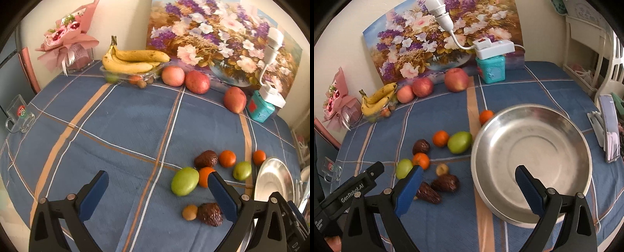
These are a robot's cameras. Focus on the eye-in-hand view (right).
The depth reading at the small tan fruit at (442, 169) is 20.5 cm.
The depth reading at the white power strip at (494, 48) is 26.6 cm.
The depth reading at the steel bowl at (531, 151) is 20.5 cm.
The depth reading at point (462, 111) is 29.3 cm.
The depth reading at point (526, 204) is 15.3 cm.
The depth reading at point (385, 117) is 38.0 cm.
